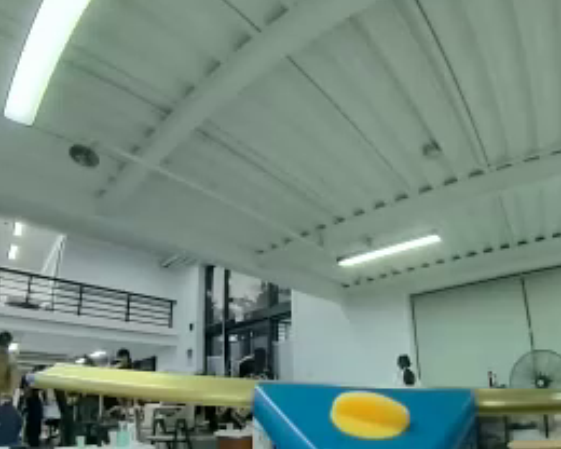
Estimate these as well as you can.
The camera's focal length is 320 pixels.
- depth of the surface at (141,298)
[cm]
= 626.9
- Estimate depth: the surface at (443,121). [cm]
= 217.5
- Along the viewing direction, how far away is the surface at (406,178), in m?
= 2.771
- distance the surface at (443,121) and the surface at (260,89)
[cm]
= 122.3
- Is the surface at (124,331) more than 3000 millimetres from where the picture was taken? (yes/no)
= Yes.
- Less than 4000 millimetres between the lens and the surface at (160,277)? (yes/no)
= No.
